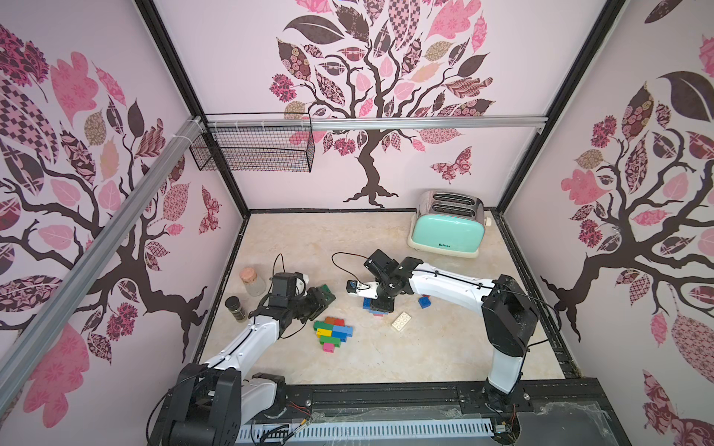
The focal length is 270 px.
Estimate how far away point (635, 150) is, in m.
0.669
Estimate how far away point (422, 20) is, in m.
0.741
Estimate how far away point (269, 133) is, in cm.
93.7
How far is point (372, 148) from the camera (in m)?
1.059
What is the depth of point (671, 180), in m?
0.592
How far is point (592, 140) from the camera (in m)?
0.793
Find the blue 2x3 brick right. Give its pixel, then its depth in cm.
(343, 336), 85.0 cm
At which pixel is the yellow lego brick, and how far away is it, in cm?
(319, 332), 85.2 cm
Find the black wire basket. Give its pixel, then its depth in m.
(251, 143), 0.968 m
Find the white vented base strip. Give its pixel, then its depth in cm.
(304, 432), 70.8 cm
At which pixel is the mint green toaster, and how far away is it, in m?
(452, 223), 0.957 m
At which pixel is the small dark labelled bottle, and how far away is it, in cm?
(232, 303), 83.8 cm
